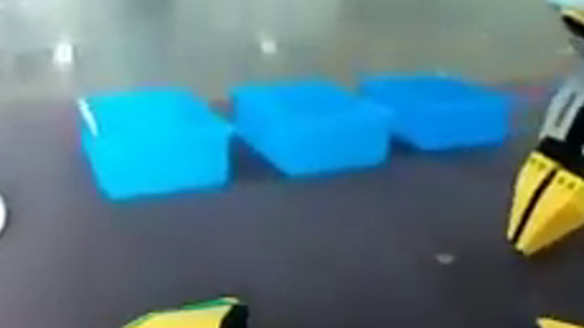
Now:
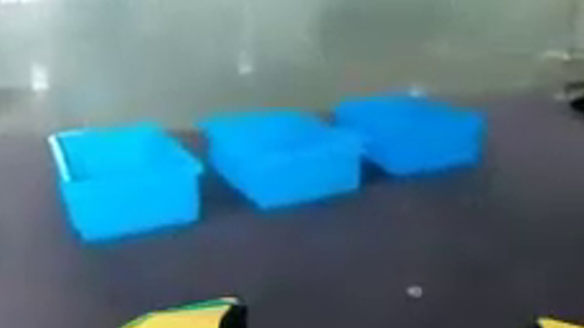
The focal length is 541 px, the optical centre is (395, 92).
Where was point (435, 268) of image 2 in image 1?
[462, 240]
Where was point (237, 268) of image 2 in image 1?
[264, 233]
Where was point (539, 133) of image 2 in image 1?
hidden
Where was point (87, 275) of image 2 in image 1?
[112, 234]
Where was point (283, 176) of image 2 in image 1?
[311, 147]
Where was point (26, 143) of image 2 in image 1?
[53, 105]
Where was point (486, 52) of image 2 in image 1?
[511, 39]
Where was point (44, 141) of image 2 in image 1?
[72, 102]
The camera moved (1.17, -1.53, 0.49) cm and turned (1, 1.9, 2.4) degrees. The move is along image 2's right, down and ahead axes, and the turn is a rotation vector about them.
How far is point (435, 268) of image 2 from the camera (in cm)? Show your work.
In image 1: (462, 240)
Lens distortion: too large to triangulate
Depth by eye: about 40.0 cm
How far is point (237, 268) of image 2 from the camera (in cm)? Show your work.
In image 1: (264, 233)
Lens distortion: too large to triangulate
Depth by eye: about 38.9 cm
